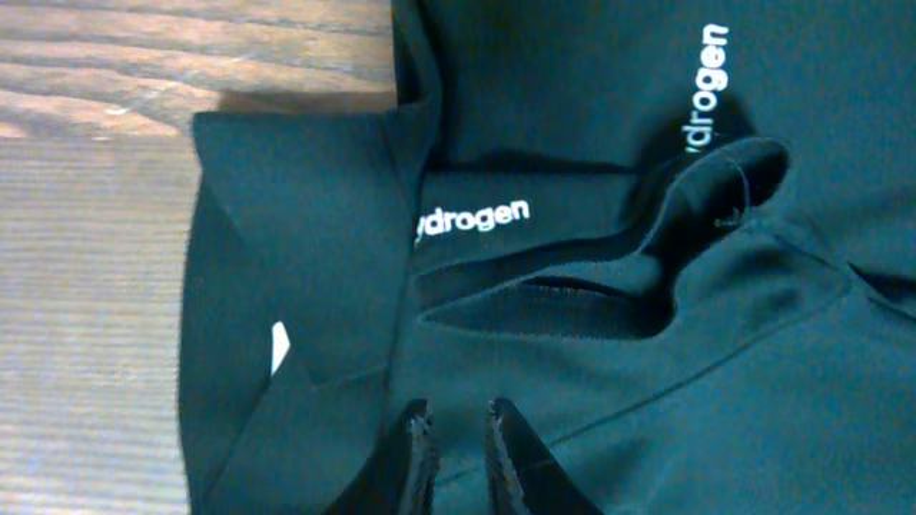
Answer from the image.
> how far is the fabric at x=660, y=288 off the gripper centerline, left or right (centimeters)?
7.8 centimeters right.
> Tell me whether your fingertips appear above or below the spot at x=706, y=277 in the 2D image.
Below.
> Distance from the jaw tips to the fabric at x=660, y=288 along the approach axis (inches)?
About 3.4 inches.
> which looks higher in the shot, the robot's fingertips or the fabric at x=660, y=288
The fabric at x=660, y=288.
